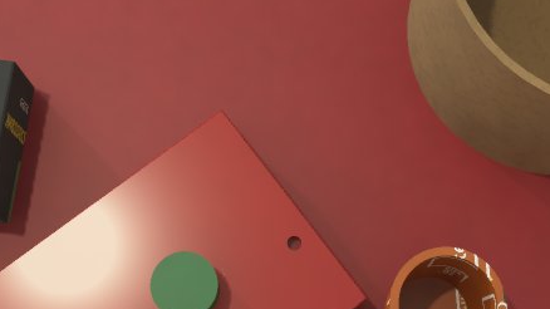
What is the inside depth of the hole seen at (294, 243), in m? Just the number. 0.006
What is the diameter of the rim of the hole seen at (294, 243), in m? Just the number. 0.006
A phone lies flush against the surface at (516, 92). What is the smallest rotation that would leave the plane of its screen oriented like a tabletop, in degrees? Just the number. 90
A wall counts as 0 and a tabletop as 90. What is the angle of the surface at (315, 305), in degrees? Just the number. 90
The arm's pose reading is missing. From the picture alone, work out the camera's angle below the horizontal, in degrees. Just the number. 77
